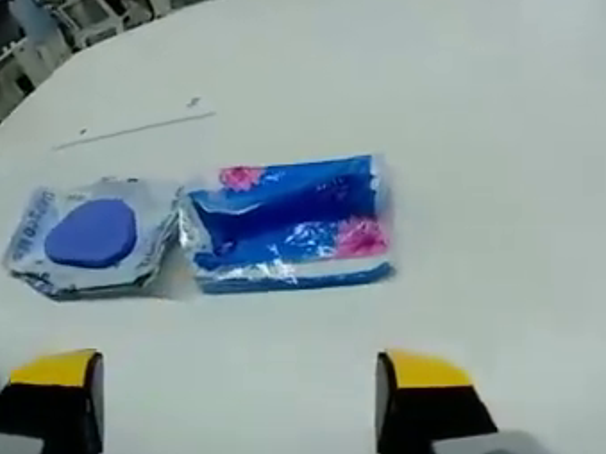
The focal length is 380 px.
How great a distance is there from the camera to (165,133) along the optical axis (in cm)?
40.0

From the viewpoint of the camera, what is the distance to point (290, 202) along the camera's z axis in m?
0.241

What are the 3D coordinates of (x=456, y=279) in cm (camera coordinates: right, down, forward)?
(9.0, 3.2, 20.5)

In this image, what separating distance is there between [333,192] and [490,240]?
10.6cm

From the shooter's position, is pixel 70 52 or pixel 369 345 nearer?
pixel 369 345

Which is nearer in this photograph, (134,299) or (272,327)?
(272,327)

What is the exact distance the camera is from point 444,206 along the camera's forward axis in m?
0.240

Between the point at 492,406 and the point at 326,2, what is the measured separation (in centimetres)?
63.7

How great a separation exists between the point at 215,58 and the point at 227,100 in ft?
0.530

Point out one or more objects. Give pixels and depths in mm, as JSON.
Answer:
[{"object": "blue-and-pink packet", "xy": [288, 222], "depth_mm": 248}]

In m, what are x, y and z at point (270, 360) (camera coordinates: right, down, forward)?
(-0.016, 0.075, 0.201)

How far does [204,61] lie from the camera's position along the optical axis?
52.6 cm

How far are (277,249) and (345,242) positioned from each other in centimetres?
4.4

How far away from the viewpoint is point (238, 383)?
0.195 metres

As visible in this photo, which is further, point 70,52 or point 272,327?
point 70,52

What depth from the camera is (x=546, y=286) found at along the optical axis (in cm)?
18.3

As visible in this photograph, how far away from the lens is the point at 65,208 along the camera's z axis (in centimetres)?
32.9

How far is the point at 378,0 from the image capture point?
523 mm
